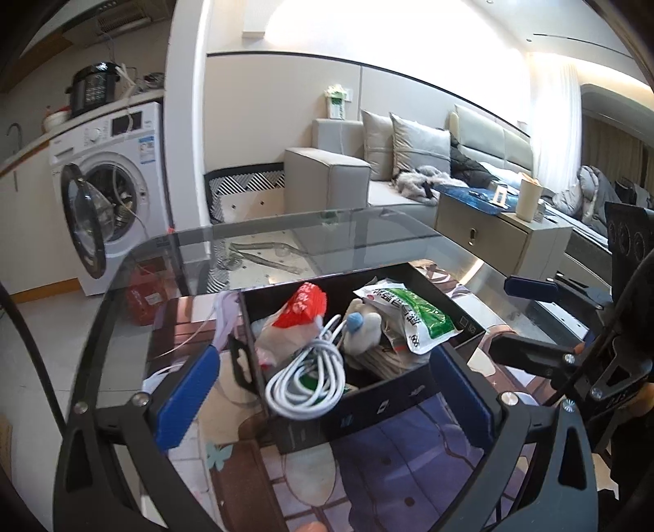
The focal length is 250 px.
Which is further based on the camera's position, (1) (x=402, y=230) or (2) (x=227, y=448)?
(1) (x=402, y=230)

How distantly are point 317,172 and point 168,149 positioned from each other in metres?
0.651

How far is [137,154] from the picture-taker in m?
0.712

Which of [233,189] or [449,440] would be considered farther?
[233,189]

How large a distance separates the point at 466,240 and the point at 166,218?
1231 millimetres

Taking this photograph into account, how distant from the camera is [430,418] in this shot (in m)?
0.180

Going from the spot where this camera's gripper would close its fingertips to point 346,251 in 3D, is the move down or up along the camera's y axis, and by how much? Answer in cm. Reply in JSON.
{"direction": "up", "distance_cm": 7.4}

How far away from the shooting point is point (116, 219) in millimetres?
794

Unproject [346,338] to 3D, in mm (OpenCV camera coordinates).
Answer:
(16, 51, 187)

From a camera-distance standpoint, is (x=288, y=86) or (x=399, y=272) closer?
(x=399, y=272)

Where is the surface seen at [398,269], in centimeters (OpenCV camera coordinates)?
(7.8, -0.2, 25.6)

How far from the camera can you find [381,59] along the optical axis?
131.4 centimetres

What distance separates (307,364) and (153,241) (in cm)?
50.0

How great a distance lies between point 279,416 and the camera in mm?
115

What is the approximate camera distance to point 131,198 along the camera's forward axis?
79.2 centimetres

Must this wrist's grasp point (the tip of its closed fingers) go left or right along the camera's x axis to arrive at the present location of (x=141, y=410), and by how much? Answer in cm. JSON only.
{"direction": "left", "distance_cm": 5.7}

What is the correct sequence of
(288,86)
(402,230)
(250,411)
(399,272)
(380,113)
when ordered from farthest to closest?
(380,113), (288,86), (402,230), (399,272), (250,411)

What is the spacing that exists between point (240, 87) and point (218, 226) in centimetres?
122.1

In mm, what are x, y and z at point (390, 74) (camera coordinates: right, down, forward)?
(488, -1453, 1378)

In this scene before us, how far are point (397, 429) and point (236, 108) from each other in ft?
5.398

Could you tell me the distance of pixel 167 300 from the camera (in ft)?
0.979

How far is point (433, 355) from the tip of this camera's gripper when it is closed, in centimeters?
5.7

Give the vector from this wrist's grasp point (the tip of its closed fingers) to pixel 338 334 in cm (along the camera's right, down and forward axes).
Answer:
(1.0, 1.2, 5.3)

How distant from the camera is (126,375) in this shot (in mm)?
188

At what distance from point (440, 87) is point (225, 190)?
6.300 ft

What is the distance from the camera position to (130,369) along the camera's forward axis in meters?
0.195

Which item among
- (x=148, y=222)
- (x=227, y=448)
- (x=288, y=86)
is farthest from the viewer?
(x=288, y=86)
